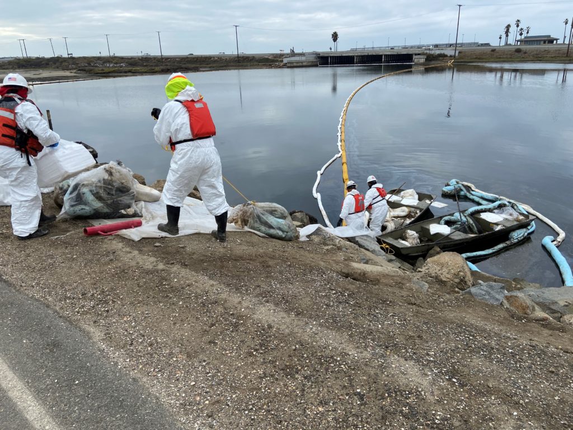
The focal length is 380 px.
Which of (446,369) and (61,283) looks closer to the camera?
(446,369)

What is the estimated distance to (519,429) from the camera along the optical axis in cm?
251

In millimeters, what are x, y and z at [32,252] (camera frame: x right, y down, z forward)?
(-3177, 472, 4707)

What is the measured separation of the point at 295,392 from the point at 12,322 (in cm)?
262

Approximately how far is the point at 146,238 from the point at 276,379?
3.19 metres

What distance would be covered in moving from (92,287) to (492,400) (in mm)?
3758

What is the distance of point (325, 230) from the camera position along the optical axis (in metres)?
7.43

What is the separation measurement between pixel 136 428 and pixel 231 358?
2.69 ft

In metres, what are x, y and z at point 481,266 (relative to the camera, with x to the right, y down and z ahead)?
(5.12, 1.34, 9.89)

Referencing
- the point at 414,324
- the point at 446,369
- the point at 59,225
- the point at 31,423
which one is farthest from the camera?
the point at 59,225

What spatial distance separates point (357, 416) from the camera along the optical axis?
2.53 metres

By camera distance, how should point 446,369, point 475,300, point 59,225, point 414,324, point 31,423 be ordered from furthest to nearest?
point 59,225, point 475,300, point 414,324, point 446,369, point 31,423

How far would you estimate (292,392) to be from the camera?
8.89 ft

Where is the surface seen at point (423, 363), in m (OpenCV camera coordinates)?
(1.11, 1.20, 3.05)

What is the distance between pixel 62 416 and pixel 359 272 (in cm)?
365

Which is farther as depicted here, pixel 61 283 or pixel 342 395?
pixel 61 283

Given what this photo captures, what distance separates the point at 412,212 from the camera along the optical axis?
38.2 ft

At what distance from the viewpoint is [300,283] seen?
4297 mm

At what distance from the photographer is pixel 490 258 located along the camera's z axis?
1021cm

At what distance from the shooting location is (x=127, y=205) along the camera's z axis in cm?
588

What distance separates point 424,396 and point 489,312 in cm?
220

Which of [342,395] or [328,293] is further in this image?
[328,293]

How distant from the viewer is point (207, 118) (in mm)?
4789
